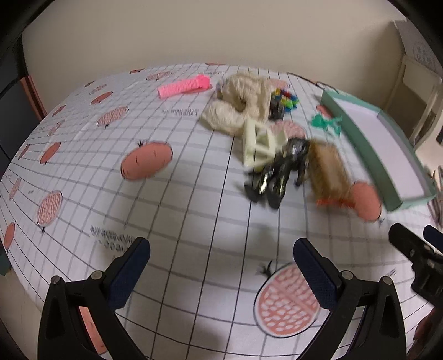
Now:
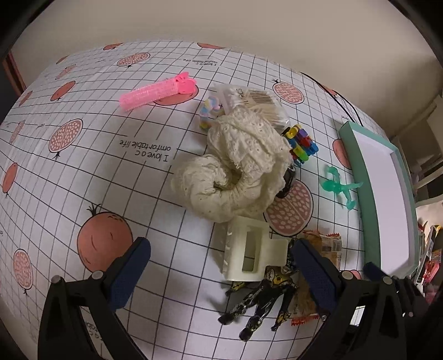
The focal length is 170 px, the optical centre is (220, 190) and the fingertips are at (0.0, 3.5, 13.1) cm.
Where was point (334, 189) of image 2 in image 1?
[321, 124]
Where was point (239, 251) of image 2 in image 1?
[251, 133]
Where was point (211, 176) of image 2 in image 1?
[227, 104]
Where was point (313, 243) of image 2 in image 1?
[312, 149]
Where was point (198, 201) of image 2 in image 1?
[221, 113]
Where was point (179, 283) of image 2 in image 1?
[209, 173]
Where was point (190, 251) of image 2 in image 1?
[217, 153]
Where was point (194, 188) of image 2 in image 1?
[217, 108]
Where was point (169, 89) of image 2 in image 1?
[193, 83]
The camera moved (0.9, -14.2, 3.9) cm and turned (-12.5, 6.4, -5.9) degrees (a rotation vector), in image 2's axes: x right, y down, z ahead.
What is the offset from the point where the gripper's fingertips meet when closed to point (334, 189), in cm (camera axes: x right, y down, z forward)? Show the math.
Match in image 1: (321, 124)
Lens distortion: too large to triangulate
Estimated depth: about 18.5 cm
Right of the camera: about 14.7 cm
Down from the camera: about -0.1 cm
From the fingertips = (right, down, depth) - fingertips = (14.7, -0.1, 18.5) - (0.0, 3.5, 13.1) = (14.7, -3.6, 5.4) cm
Between the fingers? no
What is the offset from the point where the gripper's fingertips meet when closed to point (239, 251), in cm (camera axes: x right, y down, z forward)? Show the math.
Match in image 1: (251, 133)
Lens distortion: small
Without the rotation = (251, 133) rotated by (12.5, -6.4, 5.9) degrees = (242, 92)
Parallax in y = 92 - 251 = -159 px
Pixels from centre = 92 - 190 = -98 px
Depth = (focal length * move down - pixels from centre * move ahead) / parallax = (170 * (-14.2) - (-98) * 3.9) / (-159) = (-2414 - (-382.2)) / (-159) = -2031.8 / (-159) = 12.8 cm
Right of the camera: about 1.5 cm
Down from the camera: about 4.8 cm
From the fingertips = (right, down, depth) - fingertips = (1.5, 4.8, 12.8) - (0.0, 3.5, 13.1) = (1.5, 1.3, -0.3) cm
Between the fingers? maybe
